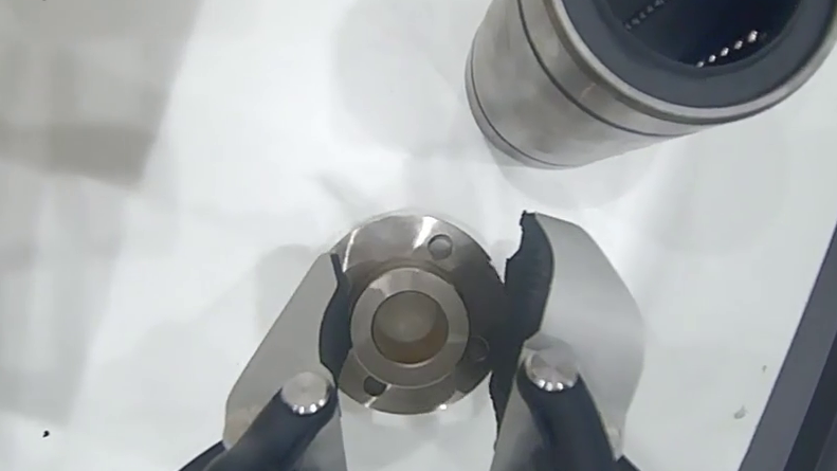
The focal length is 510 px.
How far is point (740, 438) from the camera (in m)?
0.156
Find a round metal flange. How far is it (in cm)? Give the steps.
Location: (426, 293)
Endpoints: (415, 215), (424, 412)
Size in the image = √((424 - 415)² + (412 - 215)²) = 197 px
Real size ≈ 5.2 cm
Distance = focal length × real size / size in the image = 510 × 5.2 / 197 = 13.5 cm
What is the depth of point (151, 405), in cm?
14.8
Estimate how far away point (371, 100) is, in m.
0.141
